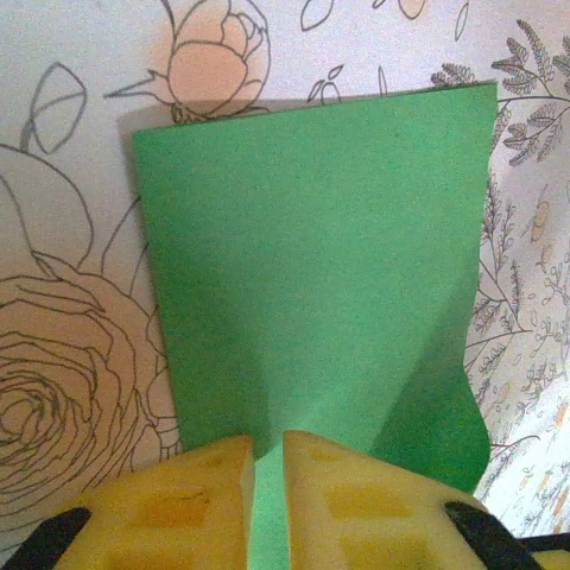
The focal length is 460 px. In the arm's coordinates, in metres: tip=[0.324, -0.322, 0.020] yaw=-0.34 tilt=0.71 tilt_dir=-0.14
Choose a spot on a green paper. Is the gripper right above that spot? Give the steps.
Green paper: at (314, 232)
Going straight down, the gripper lands at: (260, 449)
Offset right in the picture ≈ 0.012 m
Offset up in the picture ≈ 0.044 m
Picture right, in the arm's axes = (cos(yaw), sin(yaw)) = (cos(-0.34), sin(-0.34)) = (0.943, -0.333)
Picture up, in the arm's axes = (-sin(yaw), cos(yaw)) = (0.333, 0.943)
Move = offset right × picture right + offset up × picture up = 0.012 × (0.943, -0.333) + 0.044 × (0.333, 0.943) = (0.026, 0.037) m
Goal = tip + move = (0.324, -0.322) + (0.026, 0.037) = (0.350, -0.285) m
Length of the move = √(0.026² + 0.037²) = 0.045 m
Lined up (within 0.02 m)? 0.045 ≥ 0.02, so no
